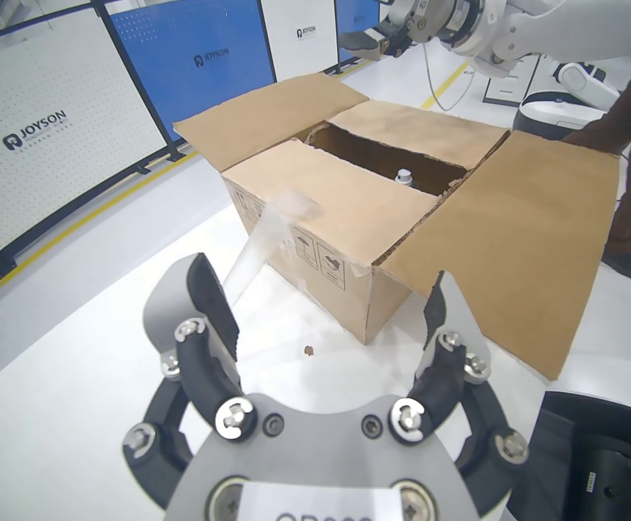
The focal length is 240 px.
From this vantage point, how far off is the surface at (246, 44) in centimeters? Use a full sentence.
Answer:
Measured from the camera, the surface at (246, 44) is 215.2 cm away.
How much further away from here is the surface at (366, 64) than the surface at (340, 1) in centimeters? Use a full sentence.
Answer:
From the camera, the surface at (366, 64) is more distant than the surface at (340, 1) by 79.6 cm.
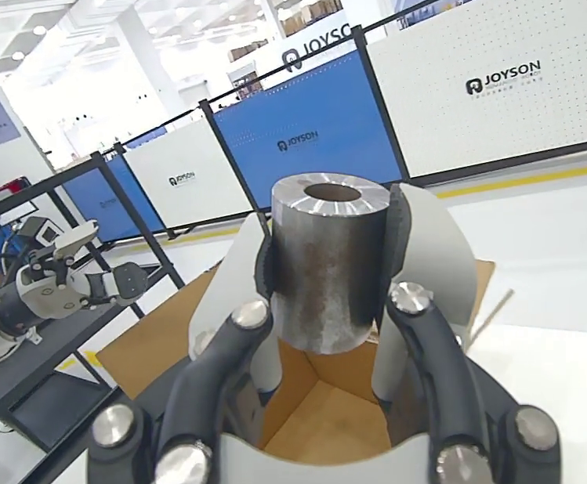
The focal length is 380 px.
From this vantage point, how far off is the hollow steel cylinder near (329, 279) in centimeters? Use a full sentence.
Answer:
Measured from the camera, the hollow steel cylinder near (329, 279) is 11.7 cm away.
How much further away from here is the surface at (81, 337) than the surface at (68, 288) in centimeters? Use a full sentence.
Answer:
From the camera, the surface at (81, 337) is more distant than the surface at (68, 288) by 49.8 cm.
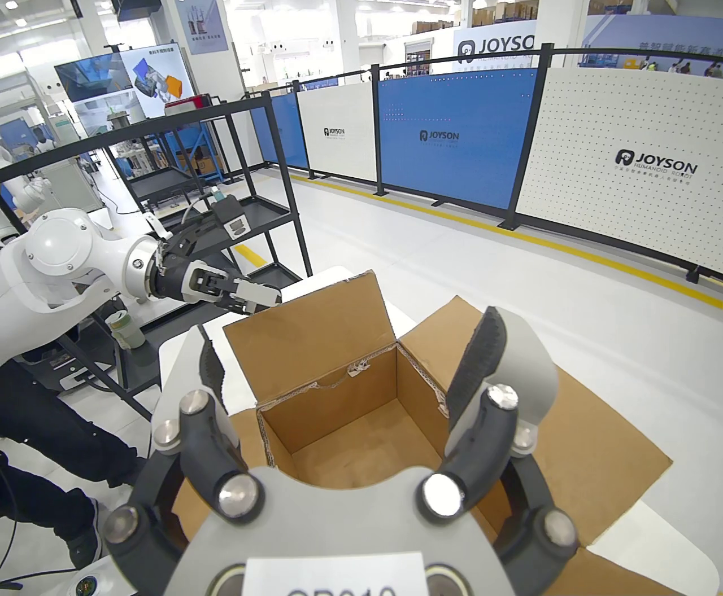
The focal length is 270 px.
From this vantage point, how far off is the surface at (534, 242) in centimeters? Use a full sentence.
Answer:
Measured from the camera, the surface at (534, 242) is 196.3 cm away.
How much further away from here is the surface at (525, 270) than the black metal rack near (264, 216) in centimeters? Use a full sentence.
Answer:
From the camera, the surface at (525, 270) is more distant than the black metal rack near (264, 216) by 77.4 cm.
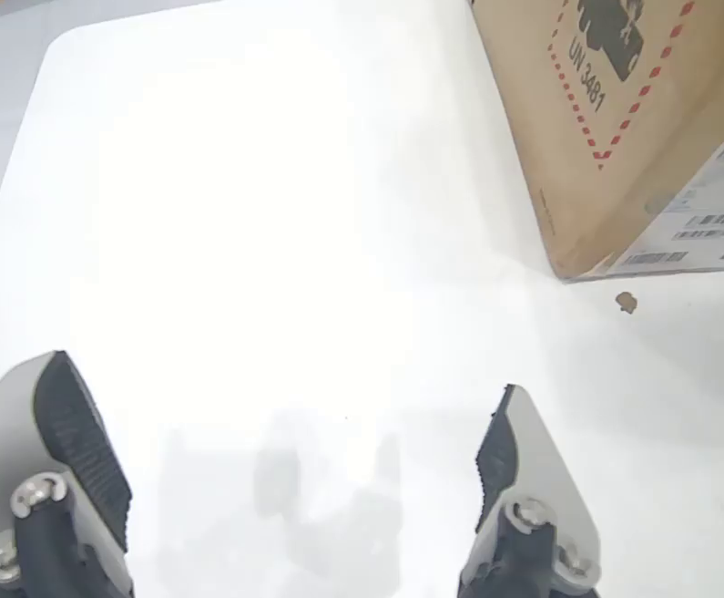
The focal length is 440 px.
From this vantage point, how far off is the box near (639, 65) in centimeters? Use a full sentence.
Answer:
Measured from the camera, the box near (639, 65) is 19.8 cm away.
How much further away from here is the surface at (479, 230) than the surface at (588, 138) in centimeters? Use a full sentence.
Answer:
From the camera, the surface at (479, 230) is more distant than the surface at (588, 138) by 5.5 cm.
